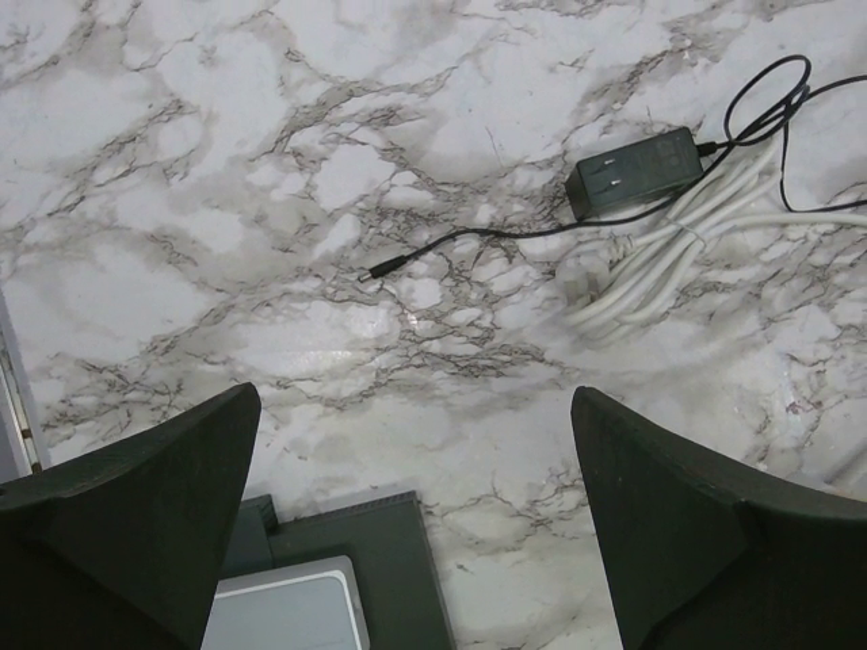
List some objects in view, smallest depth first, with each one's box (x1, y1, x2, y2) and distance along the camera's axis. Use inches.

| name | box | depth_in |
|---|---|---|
| white power cable | [568, 144, 867, 347] | 12.8 |
| black power adapter | [566, 127, 703, 221] | 12.8 |

